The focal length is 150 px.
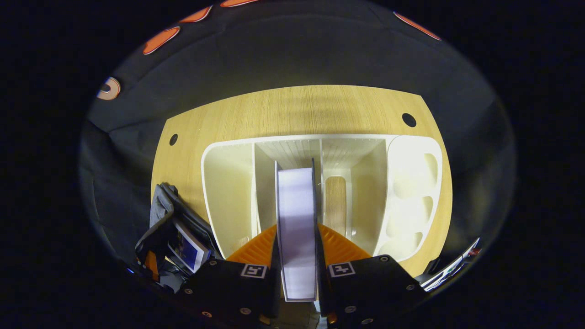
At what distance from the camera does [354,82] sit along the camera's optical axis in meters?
0.353

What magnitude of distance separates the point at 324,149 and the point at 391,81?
403mm

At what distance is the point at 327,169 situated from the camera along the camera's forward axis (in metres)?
0.325

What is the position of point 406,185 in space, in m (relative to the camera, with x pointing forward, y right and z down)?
(0.154, 0.153, 0.026)

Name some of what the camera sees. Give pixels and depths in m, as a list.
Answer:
- white bookshelf (228, 192): 0.250 m
- bag (176, 228): 0.310 m
- white-paged book (296, 214): 0.130 m

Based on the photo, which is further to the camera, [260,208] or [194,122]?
[194,122]

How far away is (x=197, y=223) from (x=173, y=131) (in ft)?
1.530

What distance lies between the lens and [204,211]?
36.8 centimetres

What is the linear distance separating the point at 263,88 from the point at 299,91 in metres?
0.121

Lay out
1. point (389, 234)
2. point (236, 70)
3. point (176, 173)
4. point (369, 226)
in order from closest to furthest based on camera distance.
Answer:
point (389, 234) → point (369, 226) → point (236, 70) → point (176, 173)

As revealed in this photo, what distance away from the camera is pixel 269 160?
222 mm

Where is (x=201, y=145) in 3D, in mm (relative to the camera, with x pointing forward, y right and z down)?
(419, -310, -86)

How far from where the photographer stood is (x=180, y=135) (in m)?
0.454

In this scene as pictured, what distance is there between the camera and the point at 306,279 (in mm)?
105

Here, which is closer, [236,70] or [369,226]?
[369,226]

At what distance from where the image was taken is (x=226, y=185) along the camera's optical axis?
9.52 inches

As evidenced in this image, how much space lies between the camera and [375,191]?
0.192m

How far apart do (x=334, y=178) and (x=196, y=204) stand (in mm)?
417
